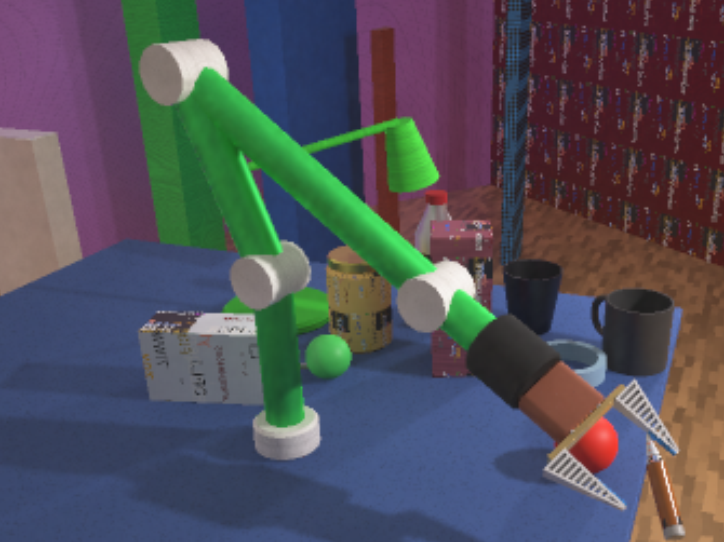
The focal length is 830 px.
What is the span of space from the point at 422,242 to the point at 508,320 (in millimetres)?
410

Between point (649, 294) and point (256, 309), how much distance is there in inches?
20.81

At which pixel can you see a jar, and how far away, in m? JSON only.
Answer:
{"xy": [357, 303], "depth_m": 1.088}

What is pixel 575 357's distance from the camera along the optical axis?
1068 millimetres

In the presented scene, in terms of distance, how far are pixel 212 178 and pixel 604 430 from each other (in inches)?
17.88

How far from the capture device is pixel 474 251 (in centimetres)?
98.2

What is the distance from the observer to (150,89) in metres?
0.817

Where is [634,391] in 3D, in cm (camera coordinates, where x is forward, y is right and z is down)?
(69.9, 23.8, 10.5)

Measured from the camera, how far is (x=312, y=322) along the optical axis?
118.7 cm

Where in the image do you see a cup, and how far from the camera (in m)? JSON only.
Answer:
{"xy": [532, 294], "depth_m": 1.118}

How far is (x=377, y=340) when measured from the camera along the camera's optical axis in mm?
1112

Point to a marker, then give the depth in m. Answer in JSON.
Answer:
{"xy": [664, 493], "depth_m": 0.646}

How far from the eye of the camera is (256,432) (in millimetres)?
888

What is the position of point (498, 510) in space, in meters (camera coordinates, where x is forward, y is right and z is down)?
(0.780, 0.131, 0.232)

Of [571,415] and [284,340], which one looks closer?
[571,415]

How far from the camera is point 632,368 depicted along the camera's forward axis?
1.018 meters

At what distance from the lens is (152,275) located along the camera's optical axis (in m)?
1.435

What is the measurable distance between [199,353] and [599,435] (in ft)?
1.539

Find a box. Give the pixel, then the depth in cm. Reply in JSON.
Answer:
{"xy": [202, 357], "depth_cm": 99.1}
